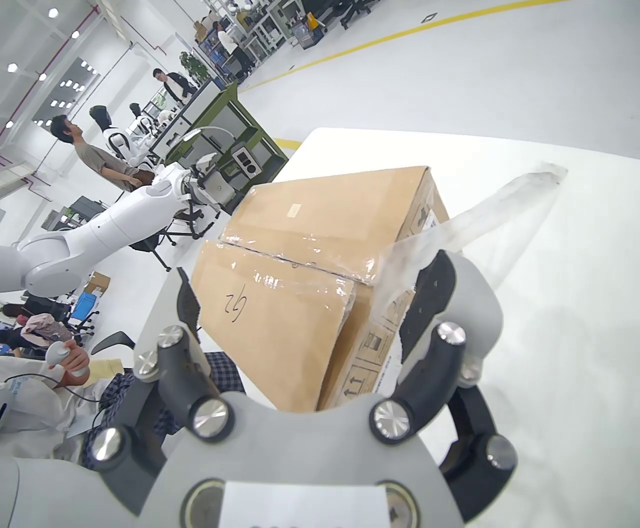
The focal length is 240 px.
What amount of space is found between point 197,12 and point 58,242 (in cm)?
620.6

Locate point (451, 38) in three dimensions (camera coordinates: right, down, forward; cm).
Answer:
(103.4, -154.5, 156.3)

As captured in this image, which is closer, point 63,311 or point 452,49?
point 452,49

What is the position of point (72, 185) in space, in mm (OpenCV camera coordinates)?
(-4664, -1340, 4462)

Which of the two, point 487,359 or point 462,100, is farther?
point 462,100

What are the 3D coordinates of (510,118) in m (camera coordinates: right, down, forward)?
(0.956, -0.637, 1.033)

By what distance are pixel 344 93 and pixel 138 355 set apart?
8.321 feet

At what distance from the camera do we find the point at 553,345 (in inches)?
8.33

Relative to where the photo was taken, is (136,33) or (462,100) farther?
(136,33)

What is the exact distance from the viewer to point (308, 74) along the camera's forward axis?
9.575 feet

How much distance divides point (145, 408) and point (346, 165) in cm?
56.7

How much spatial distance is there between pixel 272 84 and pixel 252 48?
5.311ft

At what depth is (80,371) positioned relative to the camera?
2.422ft

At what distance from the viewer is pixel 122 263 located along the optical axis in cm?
390.9

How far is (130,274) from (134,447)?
13.930 ft

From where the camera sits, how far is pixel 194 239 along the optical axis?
2.710m

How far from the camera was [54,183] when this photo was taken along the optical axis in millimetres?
4299

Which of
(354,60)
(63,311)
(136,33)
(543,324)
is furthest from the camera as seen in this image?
(136,33)

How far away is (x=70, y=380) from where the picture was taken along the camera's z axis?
2.341ft

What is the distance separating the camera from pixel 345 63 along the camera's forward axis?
241.9 cm

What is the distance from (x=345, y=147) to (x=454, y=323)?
590 mm

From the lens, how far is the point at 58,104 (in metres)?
4.164

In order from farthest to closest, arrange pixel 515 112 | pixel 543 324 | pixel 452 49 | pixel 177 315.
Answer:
pixel 452 49
pixel 515 112
pixel 543 324
pixel 177 315
